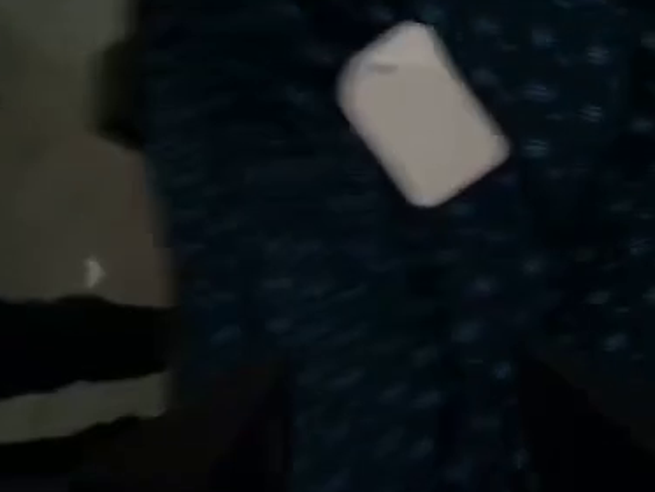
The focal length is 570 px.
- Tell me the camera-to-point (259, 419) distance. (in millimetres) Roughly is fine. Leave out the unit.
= 79
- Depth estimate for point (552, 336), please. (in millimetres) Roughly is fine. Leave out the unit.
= 197
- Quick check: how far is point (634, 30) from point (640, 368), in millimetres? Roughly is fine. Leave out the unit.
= 120
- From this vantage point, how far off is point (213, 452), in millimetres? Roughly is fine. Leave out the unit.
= 64
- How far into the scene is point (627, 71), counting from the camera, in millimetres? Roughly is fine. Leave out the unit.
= 201
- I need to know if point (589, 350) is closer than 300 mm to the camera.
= yes
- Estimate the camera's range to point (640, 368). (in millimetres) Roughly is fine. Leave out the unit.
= 179
